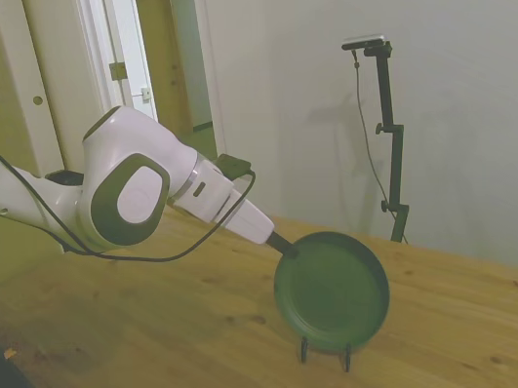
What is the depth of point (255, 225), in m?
0.508
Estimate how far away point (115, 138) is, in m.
0.471
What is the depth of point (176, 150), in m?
0.517
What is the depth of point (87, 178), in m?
0.463
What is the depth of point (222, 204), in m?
0.506
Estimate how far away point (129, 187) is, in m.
0.446
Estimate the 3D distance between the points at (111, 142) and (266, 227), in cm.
22.7
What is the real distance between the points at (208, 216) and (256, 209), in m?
0.064
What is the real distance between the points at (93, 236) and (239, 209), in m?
0.180
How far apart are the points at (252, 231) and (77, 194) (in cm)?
22.8
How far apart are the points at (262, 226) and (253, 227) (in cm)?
1.4
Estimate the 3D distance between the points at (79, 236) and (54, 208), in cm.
6.2
